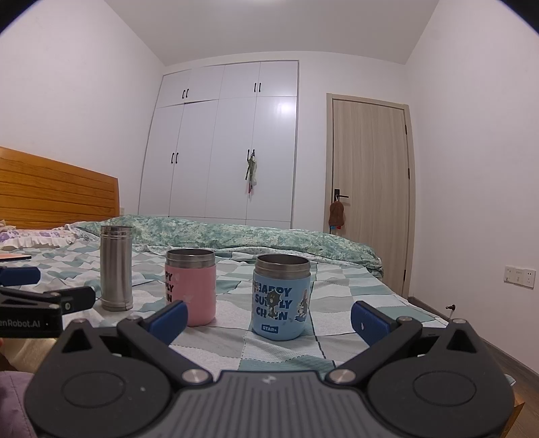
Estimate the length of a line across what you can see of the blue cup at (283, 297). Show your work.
Actual size ≈ 7.8 cm
Edge pixels: (252, 296), (309, 298)
Size in pixels = √((309 - 252)² + (298 - 296)²) = 57 px
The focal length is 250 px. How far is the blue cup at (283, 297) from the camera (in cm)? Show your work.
Distance from the camera = focal length × actual size / size in pixels = 250 × 7.8 / 57 = 34.2 cm
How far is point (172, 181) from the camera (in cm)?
248.1
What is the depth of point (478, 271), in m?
1.177
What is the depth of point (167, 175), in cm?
248.9
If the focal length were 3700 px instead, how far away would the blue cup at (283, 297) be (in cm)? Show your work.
Distance from the camera = focal length × actual size / size in pixels = 3700 × 7.8 / 57 = 506.3 cm
